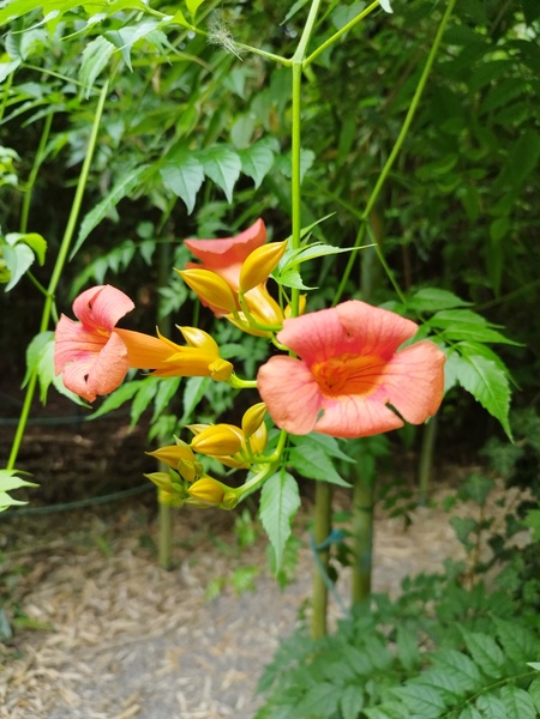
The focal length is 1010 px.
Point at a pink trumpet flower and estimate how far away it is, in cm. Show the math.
Pixel: (351, 374)
Opposite edges: (257, 379), (442, 369)
Size in the image = √((442 - 257)² + (379 - 369)²) = 185 px
True size ≈ 6.5 cm
Depth = focal length · true size / size in the image = 1010 · 6.5 / 185 = 35.5 cm
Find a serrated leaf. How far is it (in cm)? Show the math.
Pixel: (279, 509)
Opposite edges: (276, 568), (281, 469)
Size in the image = √((281 - 276)² + (568 - 469)²) = 99 px
True size ≈ 4.6 cm
Depth = focal length · true size / size in the image = 1010 · 4.6 / 99 = 46.9 cm
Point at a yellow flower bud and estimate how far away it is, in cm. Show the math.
Pixel: (210, 289)
Opposite edges: (177, 270), (235, 308)
Size in the image = √((235 - 177)² + (308 - 270)²) = 69 px
True size ≈ 2.8 cm
Depth = focal length · true size / size in the image = 1010 · 2.8 / 69 = 41.0 cm
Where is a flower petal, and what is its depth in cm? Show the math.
Pixel: (346, 332)
Opposite edges: (277, 337), (417, 327)
Size in the image = √((417 - 277)² + (337 - 327)²) = 140 px
True size ≈ 4.9 cm
Depth = focal length · true size / size in the image = 1010 · 4.9 / 140 = 35.4 cm
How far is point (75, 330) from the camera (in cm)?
41.6
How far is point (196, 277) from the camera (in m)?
0.393
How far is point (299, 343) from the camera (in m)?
0.346
